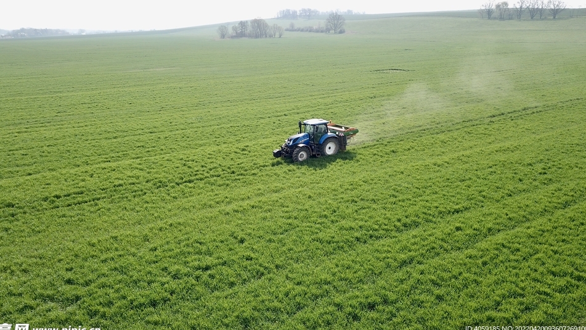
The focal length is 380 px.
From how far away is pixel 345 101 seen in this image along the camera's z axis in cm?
3429

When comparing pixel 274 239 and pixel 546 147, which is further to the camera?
pixel 546 147

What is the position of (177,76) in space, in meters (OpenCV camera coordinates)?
(-16.30, -12.39, 53.15)

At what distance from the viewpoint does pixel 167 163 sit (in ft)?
64.3

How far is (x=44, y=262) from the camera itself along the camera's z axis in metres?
11.5

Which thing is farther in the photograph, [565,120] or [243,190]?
[565,120]

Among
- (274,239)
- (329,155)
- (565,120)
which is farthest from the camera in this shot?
(565,120)

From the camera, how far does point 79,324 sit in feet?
30.2

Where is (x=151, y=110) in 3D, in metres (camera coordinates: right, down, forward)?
(-12.08, -4.69, 32.32)

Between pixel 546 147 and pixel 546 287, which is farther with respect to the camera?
pixel 546 147

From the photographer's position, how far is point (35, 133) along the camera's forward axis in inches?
998

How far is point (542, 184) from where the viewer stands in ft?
53.0

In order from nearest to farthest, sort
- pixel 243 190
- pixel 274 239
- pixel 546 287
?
pixel 546 287 → pixel 274 239 → pixel 243 190

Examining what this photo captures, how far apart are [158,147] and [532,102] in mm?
28987

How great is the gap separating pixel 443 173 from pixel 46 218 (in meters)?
16.6

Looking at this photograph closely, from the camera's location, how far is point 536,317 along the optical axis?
915 centimetres

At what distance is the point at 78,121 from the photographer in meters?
28.5

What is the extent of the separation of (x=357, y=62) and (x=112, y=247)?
59.3 m

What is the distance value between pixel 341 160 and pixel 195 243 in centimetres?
942

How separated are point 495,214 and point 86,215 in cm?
1516

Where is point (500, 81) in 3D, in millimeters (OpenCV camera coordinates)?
(22123, -8874, 40986)

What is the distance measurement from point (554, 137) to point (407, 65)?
38.8 m

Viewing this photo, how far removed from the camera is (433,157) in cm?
1978
